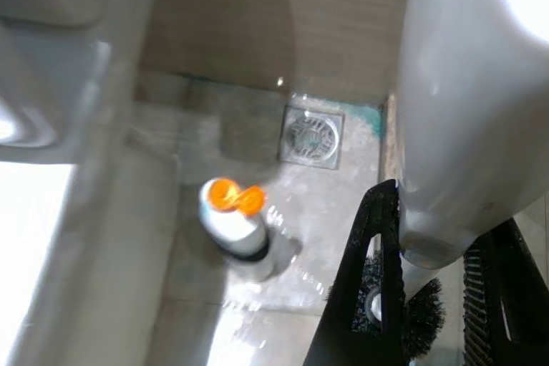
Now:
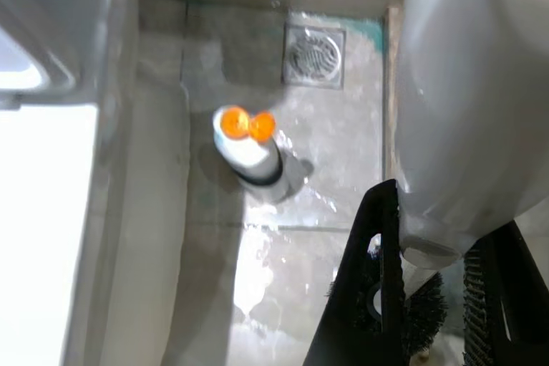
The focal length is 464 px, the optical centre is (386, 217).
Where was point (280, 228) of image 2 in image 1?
[261, 309]
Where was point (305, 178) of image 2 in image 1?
[293, 257]
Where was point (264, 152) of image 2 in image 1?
[251, 227]
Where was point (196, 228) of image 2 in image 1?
[171, 304]
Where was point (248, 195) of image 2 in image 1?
[231, 272]
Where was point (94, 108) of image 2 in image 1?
[68, 166]
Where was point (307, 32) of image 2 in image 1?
[306, 114]
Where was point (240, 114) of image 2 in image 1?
[229, 186]
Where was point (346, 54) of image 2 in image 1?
[343, 137]
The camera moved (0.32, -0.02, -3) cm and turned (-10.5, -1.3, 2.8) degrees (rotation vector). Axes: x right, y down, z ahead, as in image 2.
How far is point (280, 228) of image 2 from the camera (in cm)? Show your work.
In image 1: (261, 309)
Lens distortion: small
Corrected for the turn = (261, 309) rotated by (10.5, 1.3, -2.8) degrees = (277, 228)
Disparity in x = 277 − 280 = -3 px, too small to triangulate
Depth by eye ≈ 73.5 cm
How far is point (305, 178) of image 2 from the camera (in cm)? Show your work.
In image 1: (293, 257)
Lens distortion: small
Corrected for the turn = (293, 257) rotated by (10.5, 1.3, -2.8) degrees = (304, 176)
Disparity in y = 176 − 178 = -2 px, too small to triangulate
Depth by eye ≈ 75.2 cm
